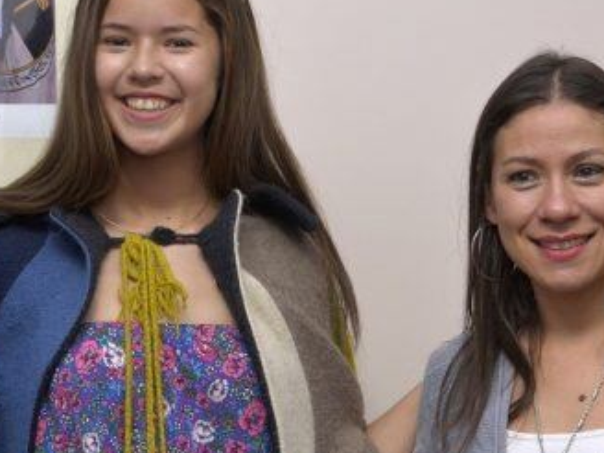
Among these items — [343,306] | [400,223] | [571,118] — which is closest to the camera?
[571,118]

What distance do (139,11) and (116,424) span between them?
0.54 meters

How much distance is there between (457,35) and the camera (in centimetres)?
236

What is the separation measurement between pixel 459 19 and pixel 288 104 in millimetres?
323

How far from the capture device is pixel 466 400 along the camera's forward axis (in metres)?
1.70

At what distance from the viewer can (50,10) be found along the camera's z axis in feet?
7.24

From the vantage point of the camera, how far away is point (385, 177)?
7.69 ft

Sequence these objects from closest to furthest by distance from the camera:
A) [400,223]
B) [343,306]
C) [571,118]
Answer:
1. [571,118]
2. [343,306]
3. [400,223]

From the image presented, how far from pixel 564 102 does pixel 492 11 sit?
0.73 meters

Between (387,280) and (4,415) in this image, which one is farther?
(387,280)

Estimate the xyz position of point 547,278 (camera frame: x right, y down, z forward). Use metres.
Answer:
(0.29, 0.06, 1.65)

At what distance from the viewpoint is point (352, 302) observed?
1.96 m

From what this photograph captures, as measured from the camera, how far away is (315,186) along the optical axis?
2.32 metres

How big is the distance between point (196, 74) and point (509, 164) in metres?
0.42

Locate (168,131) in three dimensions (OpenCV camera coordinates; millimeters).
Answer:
(-174, -124, 1798)

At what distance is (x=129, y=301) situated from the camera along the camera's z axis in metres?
1.72

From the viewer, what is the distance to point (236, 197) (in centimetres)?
186

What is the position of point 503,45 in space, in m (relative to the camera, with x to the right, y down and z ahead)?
(0.33, -0.30, 2.37)

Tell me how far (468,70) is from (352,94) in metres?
0.20

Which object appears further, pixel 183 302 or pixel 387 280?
pixel 387 280

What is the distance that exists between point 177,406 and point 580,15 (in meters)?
1.10

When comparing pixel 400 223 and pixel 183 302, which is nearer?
pixel 183 302

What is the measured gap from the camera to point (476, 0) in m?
2.37
